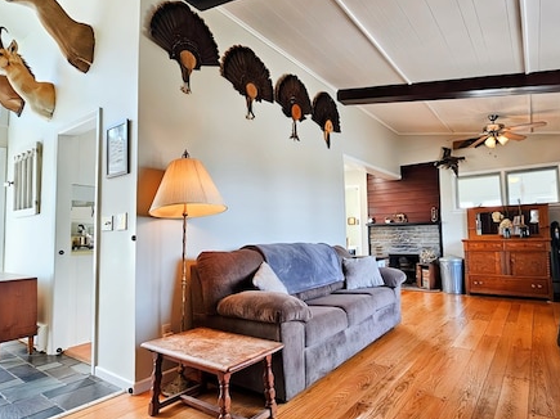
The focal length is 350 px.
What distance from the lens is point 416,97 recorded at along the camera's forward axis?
4317mm

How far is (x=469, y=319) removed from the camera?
4.14 meters

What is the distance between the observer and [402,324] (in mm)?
4026

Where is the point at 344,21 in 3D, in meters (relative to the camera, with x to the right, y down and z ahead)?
(0.59, -1.70, 3.09)

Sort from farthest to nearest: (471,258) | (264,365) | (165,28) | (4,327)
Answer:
(471,258) → (4,327) → (165,28) → (264,365)

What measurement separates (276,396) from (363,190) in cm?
586

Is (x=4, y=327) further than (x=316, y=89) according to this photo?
No

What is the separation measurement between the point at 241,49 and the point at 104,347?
2873 millimetres

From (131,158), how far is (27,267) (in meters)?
2.33

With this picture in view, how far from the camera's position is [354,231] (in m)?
8.04

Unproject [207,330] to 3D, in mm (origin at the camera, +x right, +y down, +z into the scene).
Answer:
(-499, 862, 2491)

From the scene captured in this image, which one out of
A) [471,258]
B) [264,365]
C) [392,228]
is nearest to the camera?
[264,365]

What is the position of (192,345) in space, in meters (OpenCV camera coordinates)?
(-0.53, 0.83, 2.17)

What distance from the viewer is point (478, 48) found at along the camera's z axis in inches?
126

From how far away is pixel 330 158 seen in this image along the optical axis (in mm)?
4792

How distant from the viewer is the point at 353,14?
2.94 meters

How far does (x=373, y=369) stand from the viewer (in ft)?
8.96

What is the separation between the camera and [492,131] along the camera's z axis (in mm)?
4826

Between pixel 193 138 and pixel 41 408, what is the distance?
214 cm

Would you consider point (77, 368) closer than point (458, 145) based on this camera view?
Yes

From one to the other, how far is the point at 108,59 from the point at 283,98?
1.78m

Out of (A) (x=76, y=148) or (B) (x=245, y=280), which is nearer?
(B) (x=245, y=280)

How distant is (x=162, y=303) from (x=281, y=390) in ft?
3.52
